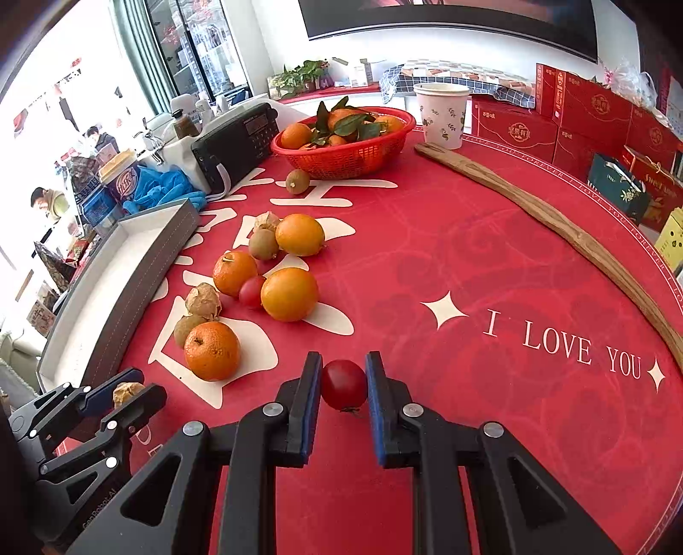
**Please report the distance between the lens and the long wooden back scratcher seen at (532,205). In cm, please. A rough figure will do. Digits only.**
18

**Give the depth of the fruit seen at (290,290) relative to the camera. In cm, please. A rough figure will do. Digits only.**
15

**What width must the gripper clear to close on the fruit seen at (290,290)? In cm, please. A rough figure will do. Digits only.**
3

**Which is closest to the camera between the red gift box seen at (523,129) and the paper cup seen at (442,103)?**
paper cup

